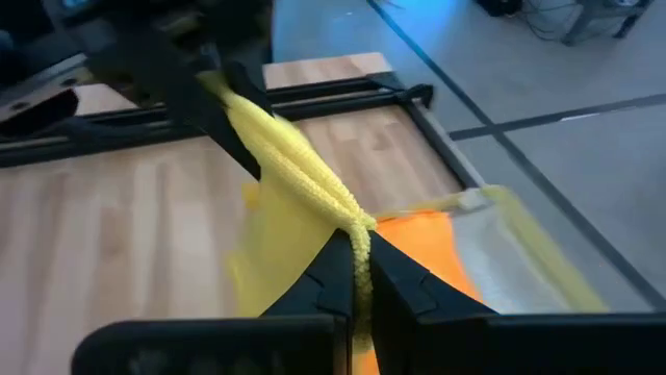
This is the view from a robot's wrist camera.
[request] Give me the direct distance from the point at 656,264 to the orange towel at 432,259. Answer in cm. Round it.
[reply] about 177 cm
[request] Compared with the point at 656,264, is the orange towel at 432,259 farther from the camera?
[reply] no
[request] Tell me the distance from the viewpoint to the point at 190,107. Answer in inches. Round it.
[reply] about 6 in
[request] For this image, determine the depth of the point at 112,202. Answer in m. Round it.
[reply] about 0.45 m
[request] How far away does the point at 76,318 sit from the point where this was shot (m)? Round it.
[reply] about 0.35 m
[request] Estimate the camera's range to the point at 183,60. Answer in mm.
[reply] about 135 mm
